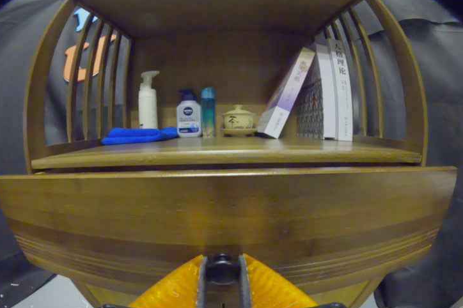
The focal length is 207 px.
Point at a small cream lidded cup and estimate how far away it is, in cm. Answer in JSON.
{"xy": [238, 119], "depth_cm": 44.1}
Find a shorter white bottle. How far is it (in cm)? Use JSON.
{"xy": [188, 114], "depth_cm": 48.0}
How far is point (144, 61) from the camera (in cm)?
47.2
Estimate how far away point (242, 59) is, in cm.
47.1
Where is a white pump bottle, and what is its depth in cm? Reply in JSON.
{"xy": [147, 102], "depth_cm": 43.6}
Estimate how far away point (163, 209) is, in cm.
14.1
